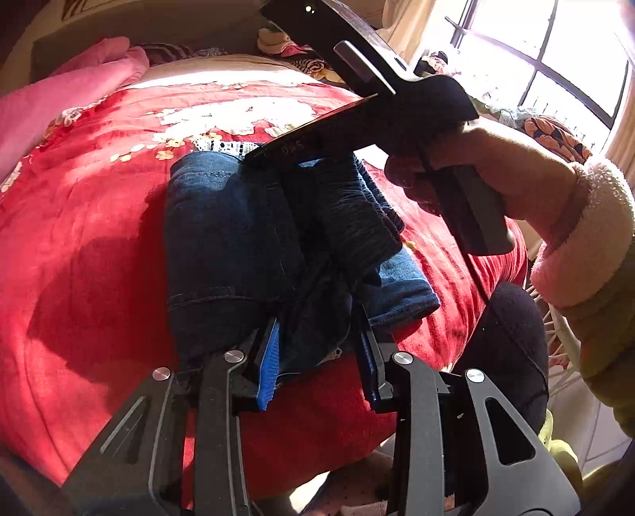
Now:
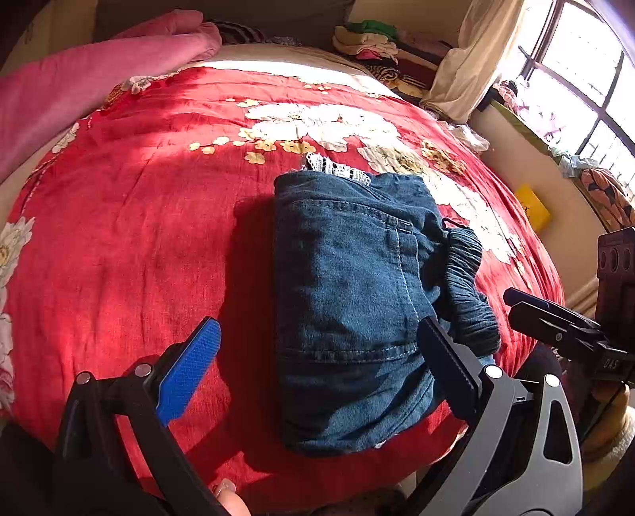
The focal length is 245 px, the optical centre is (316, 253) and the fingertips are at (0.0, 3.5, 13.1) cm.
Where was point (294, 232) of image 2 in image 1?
[175, 199]
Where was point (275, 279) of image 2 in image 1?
[165, 243]
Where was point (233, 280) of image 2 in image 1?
[140, 255]
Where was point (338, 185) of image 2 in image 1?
[218, 159]
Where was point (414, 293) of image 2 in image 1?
[284, 233]
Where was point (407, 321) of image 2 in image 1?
[275, 258]
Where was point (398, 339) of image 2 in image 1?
[268, 277]
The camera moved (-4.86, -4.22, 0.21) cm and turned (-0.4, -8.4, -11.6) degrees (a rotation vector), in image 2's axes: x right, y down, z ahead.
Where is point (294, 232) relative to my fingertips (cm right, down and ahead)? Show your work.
In image 1: (175, 199)
Lens distortion: too large to triangulate
Depth ≈ 15.0 cm
Right of the camera = (x - centre x) × depth / focal length = (294 - 316) × 15.0 / 245 = -1.3 cm
Down from the camera = (y - centre y) × depth / focal length = (232 - 253) × 15.0 / 245 = -1.3 cm
Offset = (right, down, depth) - fingertips = (-1.3, -1.3, 15.0) - (0.0, 3.5, 13.1) = (-1.3, -4.8, 1.9) cm
Between the fingers? no
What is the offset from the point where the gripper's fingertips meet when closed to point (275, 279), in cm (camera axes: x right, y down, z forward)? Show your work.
In image 1: (165, 243)
Lens distortion: too large to triangulate
Depth ≈ 14.9 cm
Right of the camera = (x - centre x) × depth / focal length = (275 - 316) × 14.9 / 245 = -2.5 cm
Down from the camera = (y - centre y) × depth / focal length = (279 - 253) × 14.9 / 245 = 1.6 cm
Offset = (right, down, depth) - fingertips = (-2.5, 1.6, 14.9) - (0.0, 3.5, 13.1) = (-2.5, -1.9, 1.8) cm
Between the fingers? no
